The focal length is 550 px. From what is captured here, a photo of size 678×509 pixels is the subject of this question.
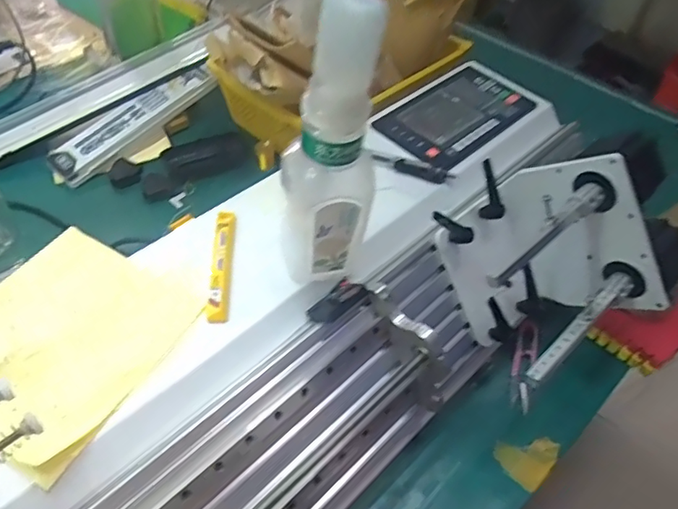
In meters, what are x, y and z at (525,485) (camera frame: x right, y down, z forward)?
(0.159, 0.197, 0.472)

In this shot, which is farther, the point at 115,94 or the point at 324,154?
the point at 115,94

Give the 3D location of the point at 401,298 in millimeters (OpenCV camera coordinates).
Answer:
(60, 42, 536)

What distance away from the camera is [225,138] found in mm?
684

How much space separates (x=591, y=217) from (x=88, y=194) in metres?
0.569

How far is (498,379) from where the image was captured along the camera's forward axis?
530 mm

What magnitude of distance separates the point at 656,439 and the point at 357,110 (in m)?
1.393

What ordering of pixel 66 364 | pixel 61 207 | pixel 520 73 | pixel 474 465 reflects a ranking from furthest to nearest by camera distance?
pixel 520 73, pixel 61 207, pixel 474 465, pixel 66 364

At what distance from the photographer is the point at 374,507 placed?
44.9 centimetres

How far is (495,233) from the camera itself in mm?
514

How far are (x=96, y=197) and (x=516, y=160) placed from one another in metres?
0.541

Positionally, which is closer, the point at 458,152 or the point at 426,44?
the point at 458,152

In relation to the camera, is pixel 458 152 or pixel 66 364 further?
pixel 458 152

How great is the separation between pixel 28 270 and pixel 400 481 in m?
0.333

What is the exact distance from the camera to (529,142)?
26.96 inches

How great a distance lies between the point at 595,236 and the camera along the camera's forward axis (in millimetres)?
469

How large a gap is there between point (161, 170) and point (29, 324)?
0.344 m

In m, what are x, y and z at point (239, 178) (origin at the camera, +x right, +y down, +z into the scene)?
(-0.121, -0.092, 0.676)

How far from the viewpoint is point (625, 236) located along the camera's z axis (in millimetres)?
451

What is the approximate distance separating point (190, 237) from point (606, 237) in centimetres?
34.2

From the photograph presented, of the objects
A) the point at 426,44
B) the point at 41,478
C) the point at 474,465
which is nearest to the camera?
the point at 41,478

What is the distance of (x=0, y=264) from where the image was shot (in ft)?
1.823

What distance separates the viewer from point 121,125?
70.8 cm
